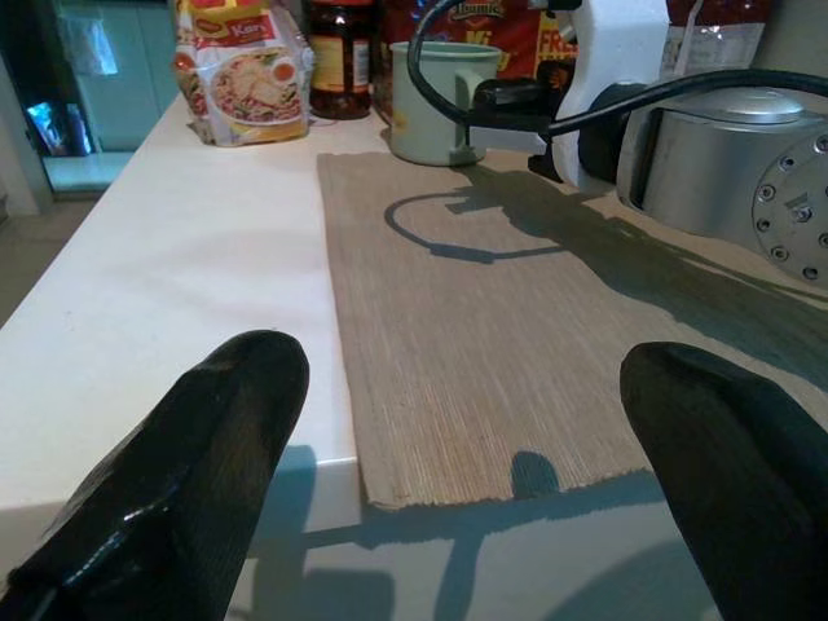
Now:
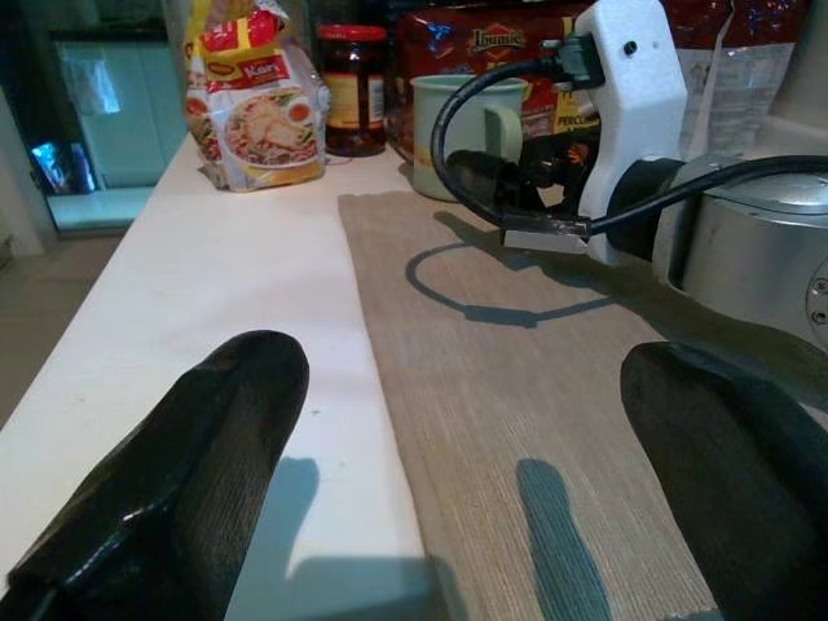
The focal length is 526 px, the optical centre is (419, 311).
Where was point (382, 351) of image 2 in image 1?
[340, 285]
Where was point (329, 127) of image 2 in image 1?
[314, 89]
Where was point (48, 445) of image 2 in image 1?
[37, 348]
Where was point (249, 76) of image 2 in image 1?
[236, 35]
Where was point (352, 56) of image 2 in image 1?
[338, 20]
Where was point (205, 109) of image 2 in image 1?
[192, 64]
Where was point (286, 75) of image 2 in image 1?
[272, 35]
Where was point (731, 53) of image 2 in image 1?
[703, 31]
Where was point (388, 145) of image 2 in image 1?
[373, 110]
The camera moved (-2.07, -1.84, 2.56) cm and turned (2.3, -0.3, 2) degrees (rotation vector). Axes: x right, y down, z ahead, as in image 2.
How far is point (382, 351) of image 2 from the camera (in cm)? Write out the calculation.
In image 1: (340, 285)
Lens distortion: small
Without the rotation = (340, 285) rotated by (-2.3, 0.3, -2) degrees = (342, 309)
Parallax in y = 309 - 351 = -42 px
Pixels from centre = 309 - 311 = -2 px
Depth = (focal length * move down - pixels from centre * move ahead) / parallax = (526 * (-1.84) - (-2) * 2.56) / (-42) = (-967.84 - (-5.12)) / (-42) = -962.72 / (-42) = 22.9 cm
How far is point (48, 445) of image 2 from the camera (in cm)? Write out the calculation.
In image 1: (37, 348)
Lens distortion: small
Without the rotation = (37, 348) rotated by (-2.3, 0.3, -2) degrees = (42, 382)
Parallax in y = 382 - 445 = -63 px
Pixels from centre = 382 - 311 = 71 px
Depth = (focal length * move down - pixels from centre * move ahead) / parallax = (526 * (-1.84) - 71 * 2.56) / (-63) = (-967.84 - 181.76) / (-63) = -1149.6 / (-63) = 18.2 cm
